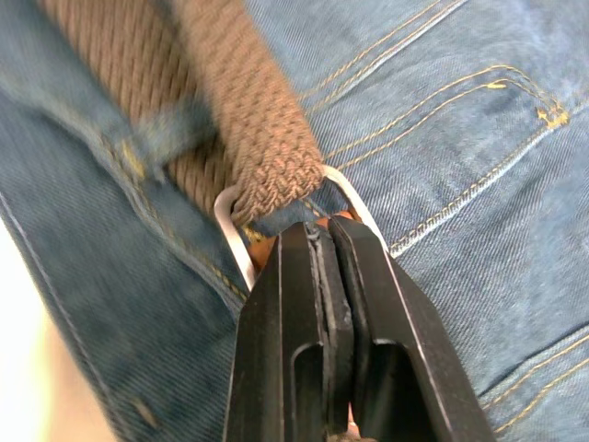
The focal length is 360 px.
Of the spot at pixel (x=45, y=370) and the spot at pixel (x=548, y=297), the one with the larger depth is the spot at pixel (x=548, y=297).
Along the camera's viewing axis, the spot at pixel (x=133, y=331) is 98 mm out.
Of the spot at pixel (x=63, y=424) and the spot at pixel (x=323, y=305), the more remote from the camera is the spot at pixel (x=63, y=424).
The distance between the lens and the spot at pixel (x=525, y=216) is 136 mm.
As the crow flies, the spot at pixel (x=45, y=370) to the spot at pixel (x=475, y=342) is 126 mm.
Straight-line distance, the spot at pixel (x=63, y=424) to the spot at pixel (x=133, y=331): 30 mm.
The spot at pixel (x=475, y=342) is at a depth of 111 mm.
